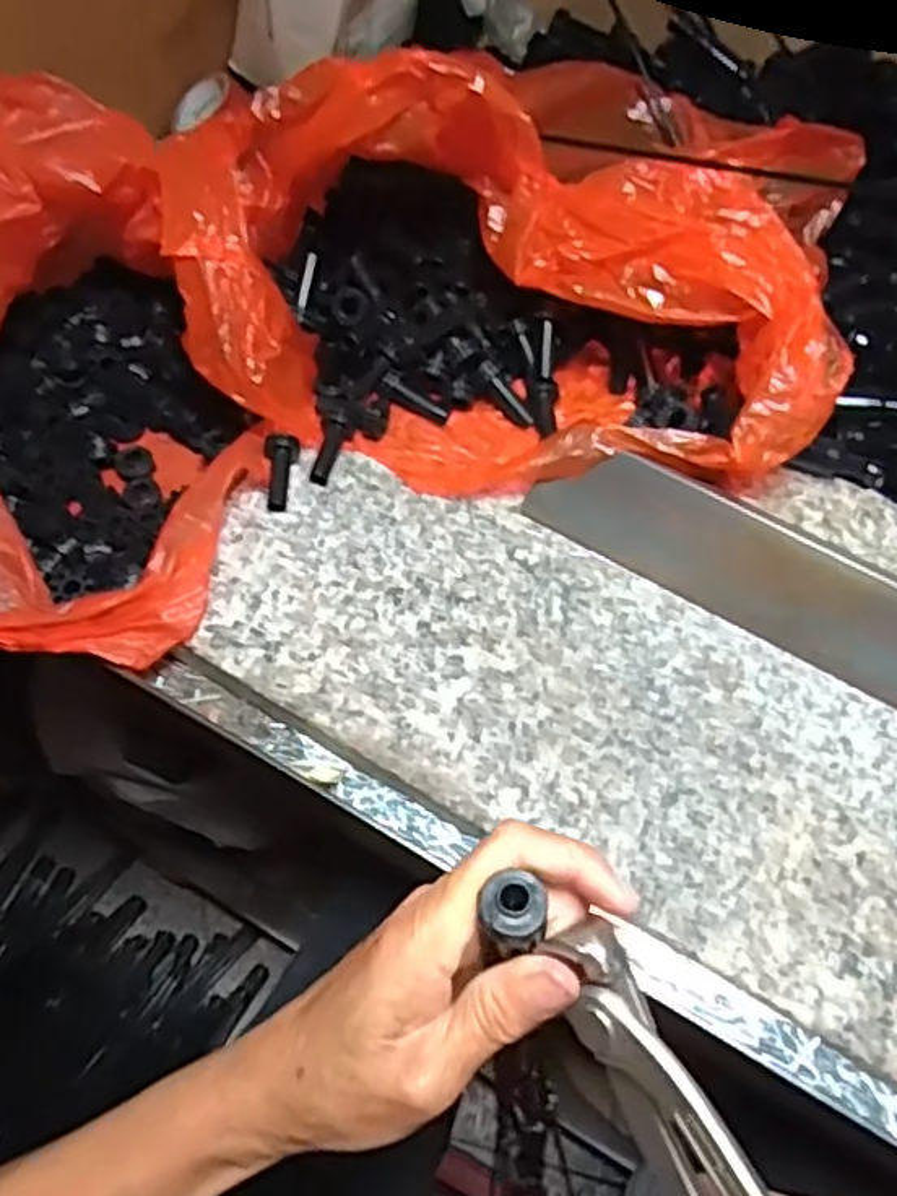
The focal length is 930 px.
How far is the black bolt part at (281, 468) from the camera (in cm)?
45.7
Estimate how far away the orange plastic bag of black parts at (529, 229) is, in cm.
46.6
